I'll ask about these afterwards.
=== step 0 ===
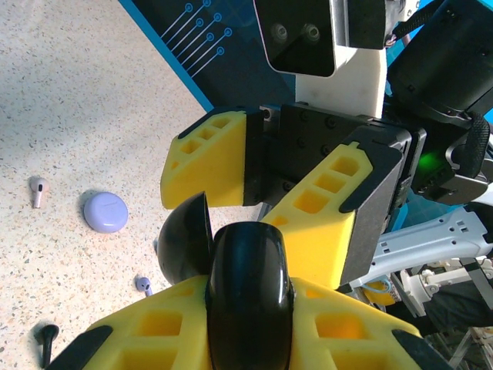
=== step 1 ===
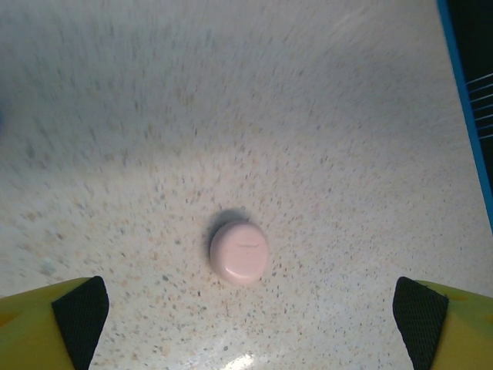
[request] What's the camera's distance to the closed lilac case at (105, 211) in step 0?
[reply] Its depth is about 33.5cm.
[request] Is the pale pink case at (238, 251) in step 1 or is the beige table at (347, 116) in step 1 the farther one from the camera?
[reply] That's the beige table.
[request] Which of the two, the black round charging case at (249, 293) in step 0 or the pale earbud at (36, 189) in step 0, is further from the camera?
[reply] Farther: the pale earbud
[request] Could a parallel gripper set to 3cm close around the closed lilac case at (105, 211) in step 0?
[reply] No.
